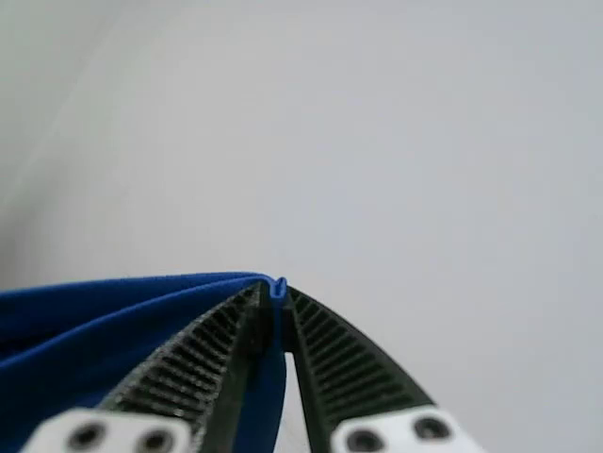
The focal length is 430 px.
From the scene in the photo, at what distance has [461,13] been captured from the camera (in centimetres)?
42.1

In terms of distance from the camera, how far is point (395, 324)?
36.7cm

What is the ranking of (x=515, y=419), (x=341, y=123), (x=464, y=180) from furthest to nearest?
(x=341, y=123), (x=464, y=180), (x=515, y=419)

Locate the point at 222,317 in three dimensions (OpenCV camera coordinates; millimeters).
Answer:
(-20, 26, 116)

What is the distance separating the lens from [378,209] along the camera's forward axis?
0.40 meters

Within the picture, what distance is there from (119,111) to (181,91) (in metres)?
0.11

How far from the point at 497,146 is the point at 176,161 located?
0.36m

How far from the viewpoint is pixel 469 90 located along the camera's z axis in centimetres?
39.7

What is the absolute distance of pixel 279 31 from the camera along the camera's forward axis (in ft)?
1.70

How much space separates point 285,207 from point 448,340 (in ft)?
0.66

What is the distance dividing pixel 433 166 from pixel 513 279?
0.389 feet

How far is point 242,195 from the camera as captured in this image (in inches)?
18.74

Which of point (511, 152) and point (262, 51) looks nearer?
point (511, 152)

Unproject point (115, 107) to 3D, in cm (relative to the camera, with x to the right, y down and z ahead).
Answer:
(-25.8, -16.3, 61.5)

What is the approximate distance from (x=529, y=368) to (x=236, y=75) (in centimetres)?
43.3

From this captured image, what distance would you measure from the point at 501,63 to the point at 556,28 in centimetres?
5.3

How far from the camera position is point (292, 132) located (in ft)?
1.54

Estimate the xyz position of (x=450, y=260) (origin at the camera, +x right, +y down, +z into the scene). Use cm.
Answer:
(13.1, 3.3, 36.2)

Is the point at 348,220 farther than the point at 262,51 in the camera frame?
No

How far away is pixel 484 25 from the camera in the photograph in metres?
0.41

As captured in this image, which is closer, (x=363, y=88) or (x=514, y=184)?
(x=514, y=184)

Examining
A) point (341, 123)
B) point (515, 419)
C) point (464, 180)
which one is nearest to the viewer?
point (515, 419)

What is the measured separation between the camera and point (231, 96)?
52.3 cm
